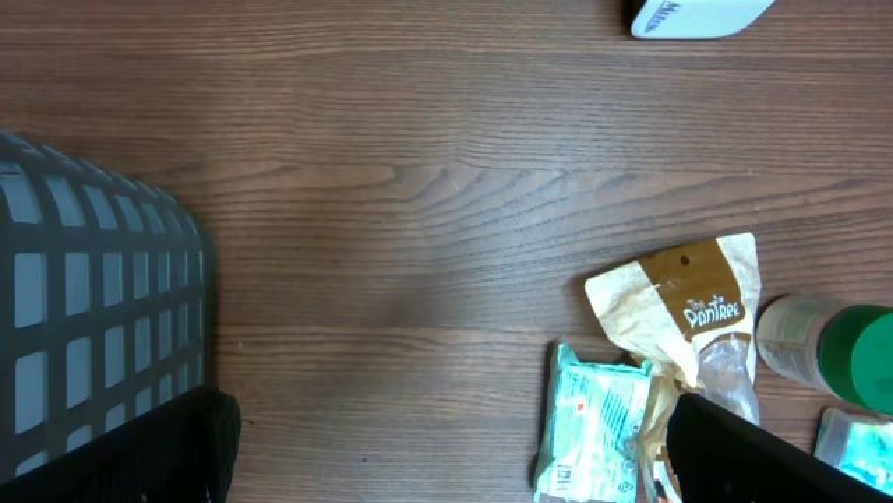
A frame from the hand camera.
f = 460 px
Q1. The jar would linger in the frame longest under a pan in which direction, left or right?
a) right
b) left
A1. a) right

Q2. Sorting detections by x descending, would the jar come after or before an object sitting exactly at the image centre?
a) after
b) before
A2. b) before

